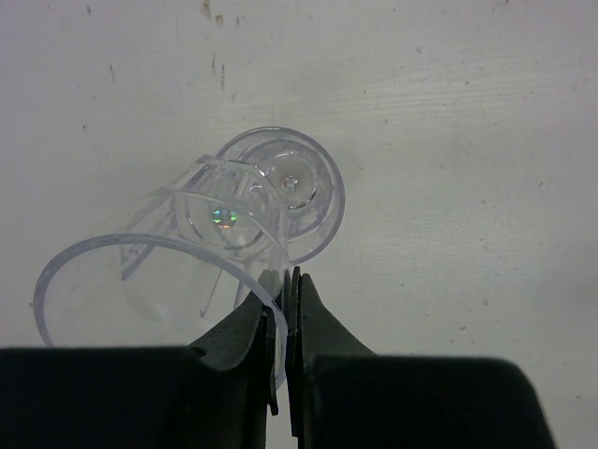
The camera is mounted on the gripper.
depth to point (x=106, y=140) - 30.8 centimeters
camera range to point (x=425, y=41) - 26.8 centimeters
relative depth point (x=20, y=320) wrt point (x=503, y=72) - 9.6 centimeters
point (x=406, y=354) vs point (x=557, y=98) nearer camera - point (x=557, y=98)
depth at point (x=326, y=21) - 27.0 centimeters
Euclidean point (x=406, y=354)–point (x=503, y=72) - 24.7 centimeters
